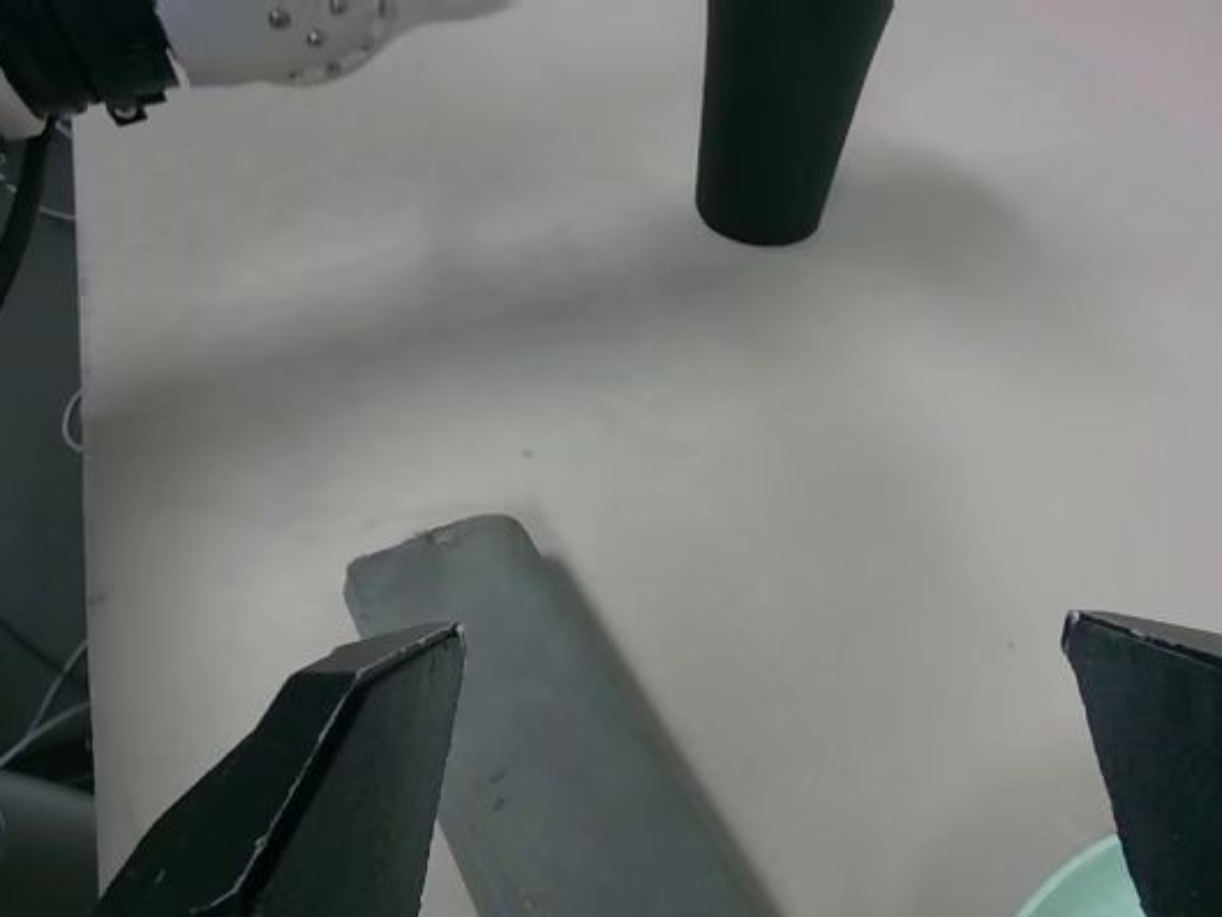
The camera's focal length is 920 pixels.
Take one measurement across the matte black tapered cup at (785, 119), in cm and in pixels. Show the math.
Real size ≈ 6.0 cm
Edge pixels: (702, 114), (849, 124)
Size in the image = √((849 - 702)² + (124 - 114)²) = 147 px
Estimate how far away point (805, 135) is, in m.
0.36
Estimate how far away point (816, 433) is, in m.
0.33
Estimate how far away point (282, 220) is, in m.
0.38
